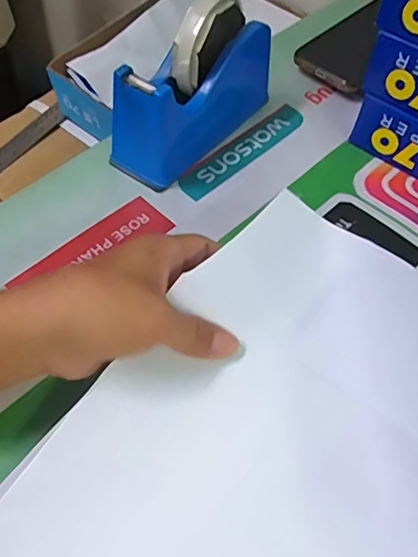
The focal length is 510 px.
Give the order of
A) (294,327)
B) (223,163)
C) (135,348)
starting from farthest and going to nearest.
(223,163) > (294,327) > (135,348)

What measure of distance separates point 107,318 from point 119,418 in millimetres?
67

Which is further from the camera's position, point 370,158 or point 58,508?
point 370,158

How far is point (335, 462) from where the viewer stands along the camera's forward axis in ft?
0.90

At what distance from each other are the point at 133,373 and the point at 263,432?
8.0 cm

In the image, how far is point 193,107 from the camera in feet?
1.32

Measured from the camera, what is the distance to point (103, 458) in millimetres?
273

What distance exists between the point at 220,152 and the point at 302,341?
21.0cm

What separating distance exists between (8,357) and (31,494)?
0.07 m

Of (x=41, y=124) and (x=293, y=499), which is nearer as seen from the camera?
(x=293, y=499)

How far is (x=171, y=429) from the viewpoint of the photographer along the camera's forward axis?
281mm

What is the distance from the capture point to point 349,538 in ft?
0.85

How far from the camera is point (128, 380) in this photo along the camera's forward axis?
0.914 feet

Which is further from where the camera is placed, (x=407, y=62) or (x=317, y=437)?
(x=407, y=62)

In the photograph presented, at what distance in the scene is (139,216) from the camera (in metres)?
0.39

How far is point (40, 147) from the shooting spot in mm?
662

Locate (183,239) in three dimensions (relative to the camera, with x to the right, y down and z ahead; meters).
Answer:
(-0.016, -0.024, 0.309)

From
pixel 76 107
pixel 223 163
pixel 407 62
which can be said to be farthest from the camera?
pixel 76 107

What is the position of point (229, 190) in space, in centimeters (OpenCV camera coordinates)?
(1.7, -7.2, 41.9)

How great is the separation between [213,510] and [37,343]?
0.13 m

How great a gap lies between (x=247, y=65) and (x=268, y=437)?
309mm

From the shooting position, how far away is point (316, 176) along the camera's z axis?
43.1cm

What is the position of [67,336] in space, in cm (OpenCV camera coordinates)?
(-7.0, 2.8, 24.9)
